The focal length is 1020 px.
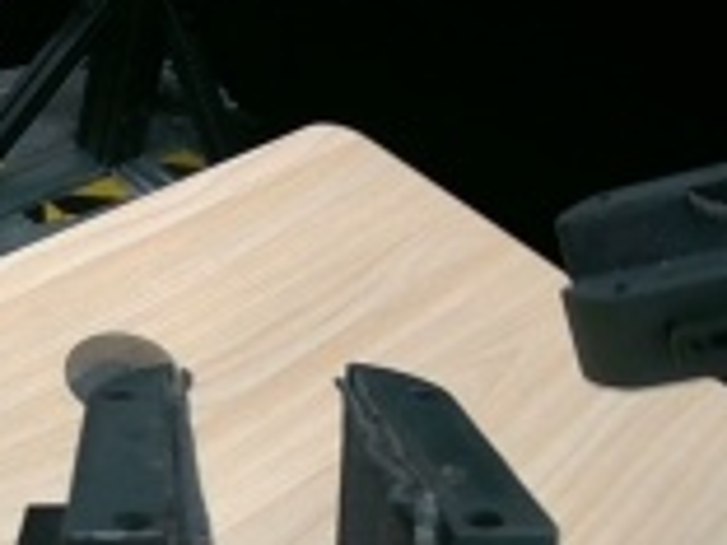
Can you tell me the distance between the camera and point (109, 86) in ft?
4.685

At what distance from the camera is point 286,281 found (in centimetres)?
48.6

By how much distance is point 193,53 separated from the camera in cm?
140.3

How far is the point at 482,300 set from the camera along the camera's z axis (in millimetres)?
526

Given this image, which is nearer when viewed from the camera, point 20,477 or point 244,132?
point 20,477

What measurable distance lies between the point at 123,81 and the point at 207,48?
127 mm

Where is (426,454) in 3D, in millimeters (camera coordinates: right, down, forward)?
(5, 16, 88)

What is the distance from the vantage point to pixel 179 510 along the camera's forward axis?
7.9 centimetres

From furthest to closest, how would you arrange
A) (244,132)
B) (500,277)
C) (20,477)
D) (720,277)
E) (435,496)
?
(244,132), (500,277), (20,477), (720,277), (435,496)

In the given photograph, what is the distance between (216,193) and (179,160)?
1.068 m

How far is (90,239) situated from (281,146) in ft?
0.483

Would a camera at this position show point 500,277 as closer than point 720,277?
No

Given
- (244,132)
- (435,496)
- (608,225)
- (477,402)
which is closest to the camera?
(435,496)

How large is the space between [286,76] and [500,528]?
1332 millimetres

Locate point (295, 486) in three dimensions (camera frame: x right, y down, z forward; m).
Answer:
(-0.027, 0.084, 0.392)

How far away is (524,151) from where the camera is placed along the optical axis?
119.5cm

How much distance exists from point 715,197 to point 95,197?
1296 millimetres

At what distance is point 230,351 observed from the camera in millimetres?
437

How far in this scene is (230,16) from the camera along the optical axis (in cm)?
140.3

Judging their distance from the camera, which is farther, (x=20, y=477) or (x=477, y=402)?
(x=477, y=402)

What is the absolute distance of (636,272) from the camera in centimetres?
21.2

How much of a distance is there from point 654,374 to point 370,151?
1.316ft

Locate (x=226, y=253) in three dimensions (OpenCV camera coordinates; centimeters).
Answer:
(-6.7, -0.9, 48.7)
